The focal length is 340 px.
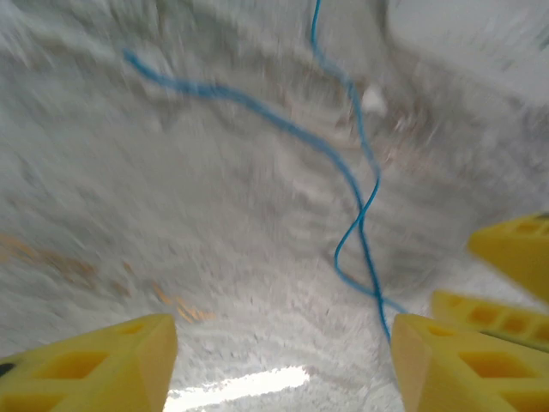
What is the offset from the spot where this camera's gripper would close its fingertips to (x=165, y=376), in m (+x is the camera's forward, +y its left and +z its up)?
(-0.005, 0.031, -0.010)

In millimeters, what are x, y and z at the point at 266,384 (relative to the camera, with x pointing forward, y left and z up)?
(166, 6, -88)

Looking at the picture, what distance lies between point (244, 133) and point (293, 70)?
0.165ft

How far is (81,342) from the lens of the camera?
7.3 cm

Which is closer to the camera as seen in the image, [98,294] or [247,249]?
[98,294]

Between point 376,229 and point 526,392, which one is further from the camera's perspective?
point 376,229

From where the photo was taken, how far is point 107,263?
136 millimetres

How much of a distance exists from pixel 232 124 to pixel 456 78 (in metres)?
0.199

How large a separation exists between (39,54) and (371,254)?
190 millimetres

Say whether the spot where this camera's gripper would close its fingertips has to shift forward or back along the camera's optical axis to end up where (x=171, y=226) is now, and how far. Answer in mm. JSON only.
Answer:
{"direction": "forward", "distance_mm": 57}

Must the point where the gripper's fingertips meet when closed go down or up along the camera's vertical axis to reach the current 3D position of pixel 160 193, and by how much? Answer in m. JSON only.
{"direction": "up", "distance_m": 0.041}

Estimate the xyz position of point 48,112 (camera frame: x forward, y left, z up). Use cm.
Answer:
(13.0, 9.0, 3.6)

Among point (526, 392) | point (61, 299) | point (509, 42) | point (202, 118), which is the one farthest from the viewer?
point (509, 42)

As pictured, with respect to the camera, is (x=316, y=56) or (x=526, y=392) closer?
(x=526, y=392)

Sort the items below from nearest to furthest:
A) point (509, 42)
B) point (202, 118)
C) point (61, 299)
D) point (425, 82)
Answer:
point (61, 299) → point (202, 118) → point (509, 42) → point (425, 82)

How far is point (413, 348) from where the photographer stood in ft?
0.260

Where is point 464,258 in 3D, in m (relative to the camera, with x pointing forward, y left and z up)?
(0.252, -0.140, -0.039)

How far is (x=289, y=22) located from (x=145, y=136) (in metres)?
0.106

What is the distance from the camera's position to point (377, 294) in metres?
0.206

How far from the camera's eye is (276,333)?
171 mm

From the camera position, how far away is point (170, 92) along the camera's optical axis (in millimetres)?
153

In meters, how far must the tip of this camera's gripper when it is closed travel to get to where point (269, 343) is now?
0.083

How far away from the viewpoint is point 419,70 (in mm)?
241

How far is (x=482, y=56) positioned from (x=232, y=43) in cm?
16.2

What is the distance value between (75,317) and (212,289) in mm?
55

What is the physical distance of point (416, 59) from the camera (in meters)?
0.241

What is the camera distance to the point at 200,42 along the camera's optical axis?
162mm
